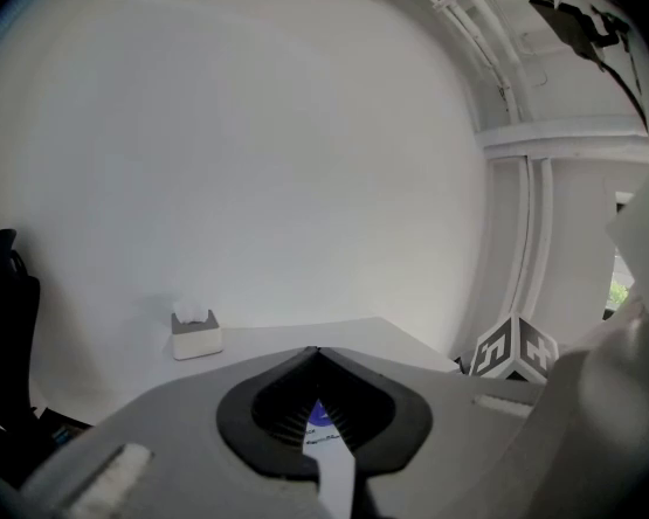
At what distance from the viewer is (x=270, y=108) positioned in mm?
412

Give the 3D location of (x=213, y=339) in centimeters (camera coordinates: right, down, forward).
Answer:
(-26.3, 19.2, 35.3)

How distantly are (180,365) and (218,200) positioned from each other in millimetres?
415

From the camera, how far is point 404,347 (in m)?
0.52

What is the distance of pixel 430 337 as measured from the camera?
1.01 meters

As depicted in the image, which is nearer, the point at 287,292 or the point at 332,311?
the point at 287,292

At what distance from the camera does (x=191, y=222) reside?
0.39 metres

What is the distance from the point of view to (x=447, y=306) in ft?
3.39

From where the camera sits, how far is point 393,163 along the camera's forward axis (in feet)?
2.09

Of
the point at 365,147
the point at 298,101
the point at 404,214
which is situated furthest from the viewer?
the point at 404,214

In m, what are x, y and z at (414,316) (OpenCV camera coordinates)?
(0.482, 0.299, 0.868)

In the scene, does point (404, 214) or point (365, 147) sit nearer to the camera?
point (365, 147)

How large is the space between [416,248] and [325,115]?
0.66m

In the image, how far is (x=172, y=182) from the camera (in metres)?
0.34

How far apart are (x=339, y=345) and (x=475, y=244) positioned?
4.283 ft

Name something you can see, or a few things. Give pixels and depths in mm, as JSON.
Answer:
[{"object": "grey tissue box", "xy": [197, 332], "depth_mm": 324}]

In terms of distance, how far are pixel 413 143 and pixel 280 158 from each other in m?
0.61

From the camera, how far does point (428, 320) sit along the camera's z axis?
0.95 metres
